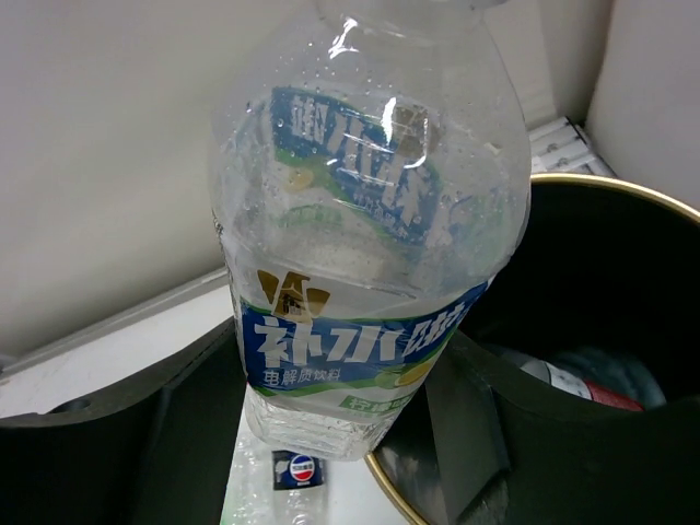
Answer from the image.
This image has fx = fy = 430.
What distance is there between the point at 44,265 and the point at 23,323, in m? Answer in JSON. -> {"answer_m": 0.215}
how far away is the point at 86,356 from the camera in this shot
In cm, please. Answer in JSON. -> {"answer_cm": 77.1}
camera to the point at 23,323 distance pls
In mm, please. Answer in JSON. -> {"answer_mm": 820}
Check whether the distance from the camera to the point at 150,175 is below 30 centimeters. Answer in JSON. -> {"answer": false}
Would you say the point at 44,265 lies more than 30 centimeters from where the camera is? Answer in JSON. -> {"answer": true}
